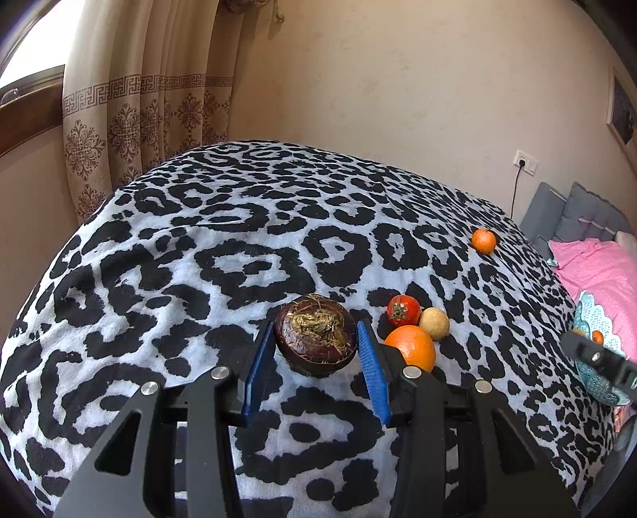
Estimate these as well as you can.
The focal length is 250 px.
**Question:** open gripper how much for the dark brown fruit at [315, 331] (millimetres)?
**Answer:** I'd put it at 38 millimetres.

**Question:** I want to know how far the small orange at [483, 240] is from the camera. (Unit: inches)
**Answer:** Estimated at 11.2 inches.

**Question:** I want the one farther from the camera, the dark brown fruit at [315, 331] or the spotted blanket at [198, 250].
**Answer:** It would be the spotted blanket.

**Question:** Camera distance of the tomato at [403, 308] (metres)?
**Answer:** Its depth is about 0.174 metres.

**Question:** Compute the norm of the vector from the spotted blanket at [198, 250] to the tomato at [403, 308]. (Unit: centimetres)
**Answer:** approx 17.5 centimetres

